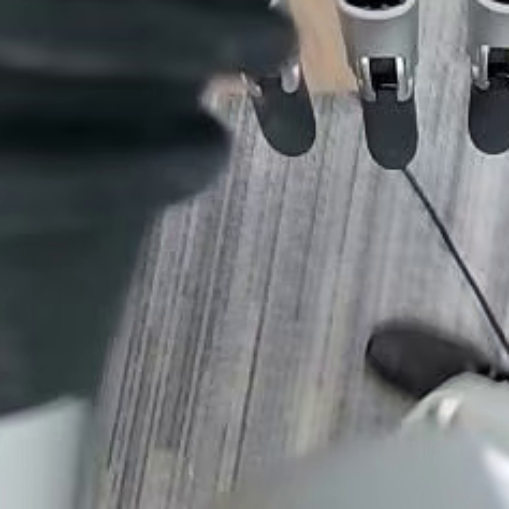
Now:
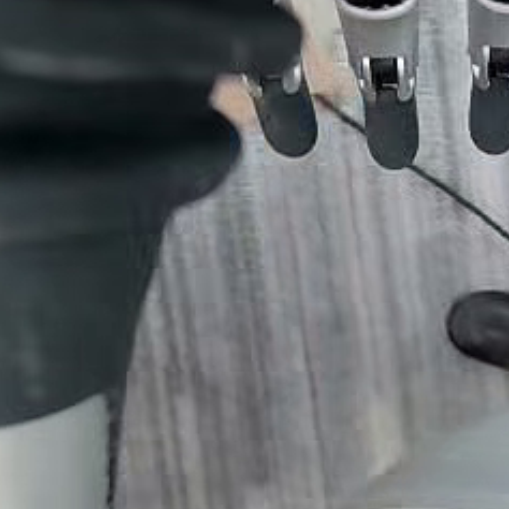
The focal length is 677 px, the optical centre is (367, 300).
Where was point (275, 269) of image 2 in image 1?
[258, 247]
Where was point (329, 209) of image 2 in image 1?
[327, 206]
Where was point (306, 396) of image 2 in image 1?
[250, 378]
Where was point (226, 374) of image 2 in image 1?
[178, 335]
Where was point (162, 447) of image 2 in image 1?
hidden
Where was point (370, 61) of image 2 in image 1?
on the gripper
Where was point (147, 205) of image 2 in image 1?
on the gripper
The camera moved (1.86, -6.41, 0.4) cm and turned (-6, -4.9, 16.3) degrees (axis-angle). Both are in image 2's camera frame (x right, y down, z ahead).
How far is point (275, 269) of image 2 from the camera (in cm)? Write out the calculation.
Same point in image 1: (258, 247)
Lens distortion: small
Corrected for the turn = (258, 247) rotated by (6, 4.9, -16.3) degrees = (295, 202)
Disparity in y = 202 - 269 = -67 px
Pixels from centre = 202 - 300 = -98 px
Depth = (focal length · move down - pixels from centre · move ahead) / disparity = (677 · (-6.41) - (-98) · 0.4) / (-67) = (-4339.57 - (-39.2)) / (-67) = -4300.37 / (-67) = 64.2 cm
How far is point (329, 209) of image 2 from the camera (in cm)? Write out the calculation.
Same point in image 1: (327, 206)
Lens distortion: small
Corrected for the turn = (327, 206) rotated by (6, 4.9, -16.3) degrees = (349, 141)
Disparity in y = 141 - 209 = -68 px
Pixels from centre = 141 - 300 = -159 px
Depth = (focal length · move down - pixels from centre · move ahead) / disparity = (677 · (-6.41) - (-159) · 0.4) / (-68) = (-4339.57 - (-63.6)) / (-68) = -4275.97 / (-68) = 62.9 cm
